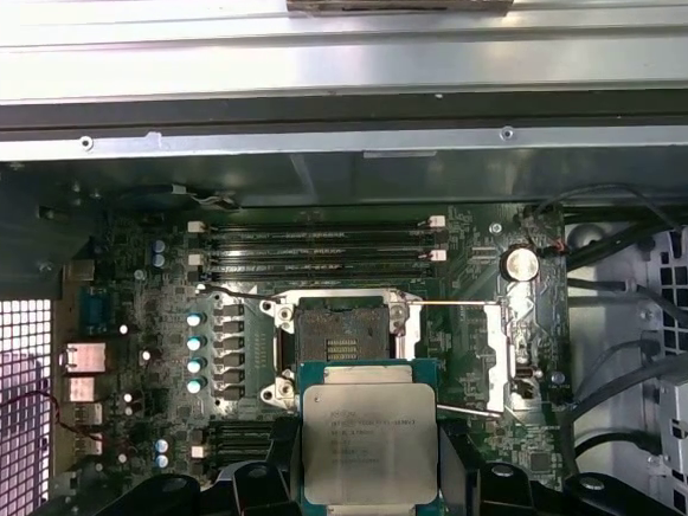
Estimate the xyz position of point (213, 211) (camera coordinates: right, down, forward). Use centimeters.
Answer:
(-8.4, -3.0, 30.1)

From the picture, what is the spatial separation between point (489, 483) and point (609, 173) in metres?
0.187

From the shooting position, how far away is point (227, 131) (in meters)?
0.153

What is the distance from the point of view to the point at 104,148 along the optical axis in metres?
0.153

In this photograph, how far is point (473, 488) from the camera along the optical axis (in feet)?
0.371

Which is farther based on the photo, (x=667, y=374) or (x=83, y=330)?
(x=83, y=330)

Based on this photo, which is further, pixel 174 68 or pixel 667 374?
pixel 174 68

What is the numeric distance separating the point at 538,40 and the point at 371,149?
24.2 cm

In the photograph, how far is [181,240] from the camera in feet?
0.988

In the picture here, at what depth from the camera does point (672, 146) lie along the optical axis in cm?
15.5

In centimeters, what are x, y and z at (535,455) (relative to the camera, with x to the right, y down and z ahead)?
(11.9, 12.2, 29.1)

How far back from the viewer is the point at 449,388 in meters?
0.294

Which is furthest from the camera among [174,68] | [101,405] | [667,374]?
[174,68]

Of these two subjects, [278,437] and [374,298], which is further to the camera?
[374,298]

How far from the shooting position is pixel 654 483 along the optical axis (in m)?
0.304

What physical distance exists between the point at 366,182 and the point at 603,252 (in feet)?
0.564

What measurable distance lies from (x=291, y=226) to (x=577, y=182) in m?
0.167

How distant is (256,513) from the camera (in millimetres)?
93

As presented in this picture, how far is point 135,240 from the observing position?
0.990 ft

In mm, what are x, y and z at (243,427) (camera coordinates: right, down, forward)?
(-63, 106, 292)

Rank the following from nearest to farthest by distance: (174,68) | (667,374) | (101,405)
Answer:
(667,374), (101,405), (174,68)

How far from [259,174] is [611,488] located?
181 millimetres
